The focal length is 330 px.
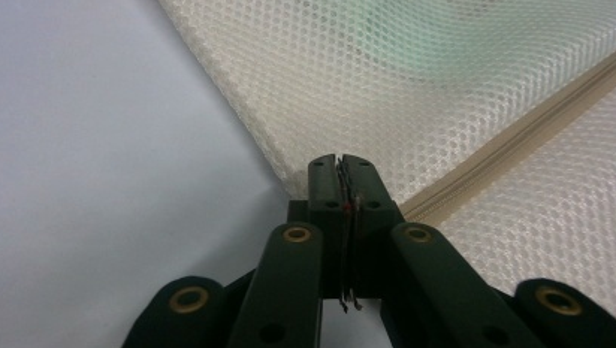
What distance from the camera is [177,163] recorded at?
115 mm

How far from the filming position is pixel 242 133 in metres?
0.12

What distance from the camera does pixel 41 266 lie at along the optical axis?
0.315ft

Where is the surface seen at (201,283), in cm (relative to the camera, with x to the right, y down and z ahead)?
(-2.0, 2.1, 6.1)

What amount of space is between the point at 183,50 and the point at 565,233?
0.16m

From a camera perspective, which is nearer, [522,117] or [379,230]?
[379,230]

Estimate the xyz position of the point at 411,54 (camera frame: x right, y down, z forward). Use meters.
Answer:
(0.045, -0.052, 0.142)

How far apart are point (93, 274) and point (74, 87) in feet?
0.24

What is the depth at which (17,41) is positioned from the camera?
128mm

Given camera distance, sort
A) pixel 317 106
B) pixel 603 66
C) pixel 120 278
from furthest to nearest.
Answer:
pixel 603 66
pixel 317 106
pixel 120 278

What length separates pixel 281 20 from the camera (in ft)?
0.47

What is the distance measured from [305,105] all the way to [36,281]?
0.10 m

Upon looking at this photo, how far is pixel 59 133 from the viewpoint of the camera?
114mm

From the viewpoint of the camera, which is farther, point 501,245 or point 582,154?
point 582,154

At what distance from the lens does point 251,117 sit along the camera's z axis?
123 millimetres

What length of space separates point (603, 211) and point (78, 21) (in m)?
0.21

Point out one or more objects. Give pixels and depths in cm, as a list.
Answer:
- zipper (513,139): 12.1 cm
- bag (440,84): 13.3 cm

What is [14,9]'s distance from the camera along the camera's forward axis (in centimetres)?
13.4
